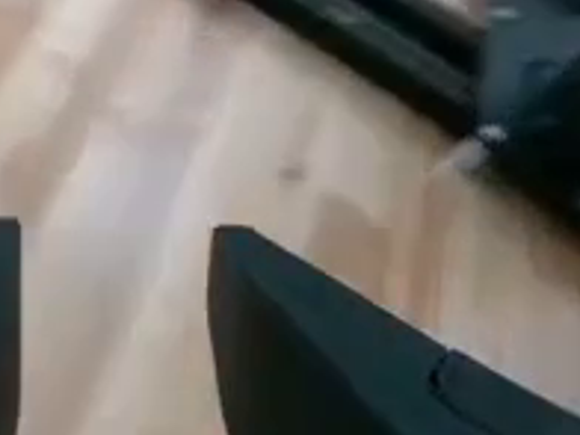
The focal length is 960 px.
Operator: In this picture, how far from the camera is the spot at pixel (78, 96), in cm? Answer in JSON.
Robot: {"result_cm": 38.7}
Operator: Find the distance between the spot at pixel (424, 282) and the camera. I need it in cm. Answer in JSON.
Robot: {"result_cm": 44.9}
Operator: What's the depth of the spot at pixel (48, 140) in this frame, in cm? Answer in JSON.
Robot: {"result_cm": 36.7}
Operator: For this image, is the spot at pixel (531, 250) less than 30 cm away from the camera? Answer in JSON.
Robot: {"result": false}
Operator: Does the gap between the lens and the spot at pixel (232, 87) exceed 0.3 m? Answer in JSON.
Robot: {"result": true}
